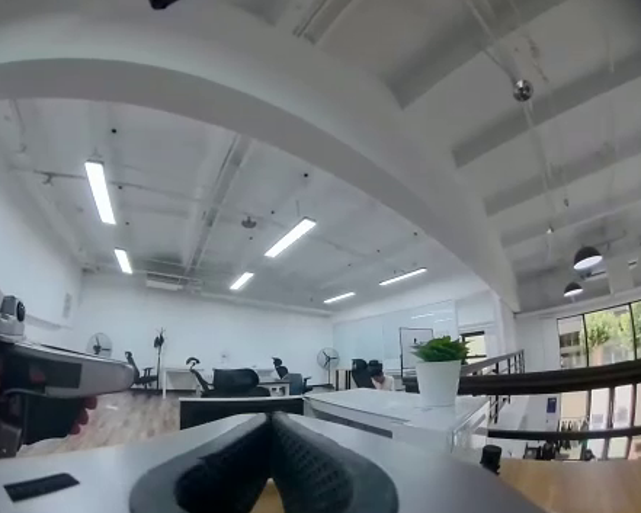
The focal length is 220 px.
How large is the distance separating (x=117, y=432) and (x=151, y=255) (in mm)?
4160

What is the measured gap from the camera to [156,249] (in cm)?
432.1

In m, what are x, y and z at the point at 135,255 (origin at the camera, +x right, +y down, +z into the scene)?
(-4.548, -0.248, 4.351)

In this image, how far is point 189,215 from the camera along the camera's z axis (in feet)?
11.93

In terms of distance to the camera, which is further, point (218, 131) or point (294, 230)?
point (294, 230)

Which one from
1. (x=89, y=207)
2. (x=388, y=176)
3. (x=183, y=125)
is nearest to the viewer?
(x=388, y=176)

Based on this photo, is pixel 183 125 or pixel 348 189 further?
pixel 348 189

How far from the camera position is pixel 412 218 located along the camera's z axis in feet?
6.26

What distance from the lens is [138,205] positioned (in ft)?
10.20

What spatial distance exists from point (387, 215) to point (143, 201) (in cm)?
464.1

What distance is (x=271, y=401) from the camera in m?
0.51

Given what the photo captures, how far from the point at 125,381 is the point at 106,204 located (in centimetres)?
331.0

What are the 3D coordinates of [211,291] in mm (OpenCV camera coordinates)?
(-3017, 904, 5561)

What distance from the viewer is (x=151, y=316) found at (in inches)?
182.50

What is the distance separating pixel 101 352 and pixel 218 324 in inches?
132.22

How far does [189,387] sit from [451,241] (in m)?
6.36

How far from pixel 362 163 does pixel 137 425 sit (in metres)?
4.15

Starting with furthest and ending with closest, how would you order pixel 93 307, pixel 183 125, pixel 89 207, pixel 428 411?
pixel 93 307
pixel 89 207
pixel 183 125
pixel 428 411

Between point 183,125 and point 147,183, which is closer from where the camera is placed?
point 183,125

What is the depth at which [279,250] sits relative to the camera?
378.5cm

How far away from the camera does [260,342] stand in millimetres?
5969

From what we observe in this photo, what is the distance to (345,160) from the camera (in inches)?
52.49

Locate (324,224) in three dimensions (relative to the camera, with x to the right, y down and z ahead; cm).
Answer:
(10.0, -68.4, 482.5)
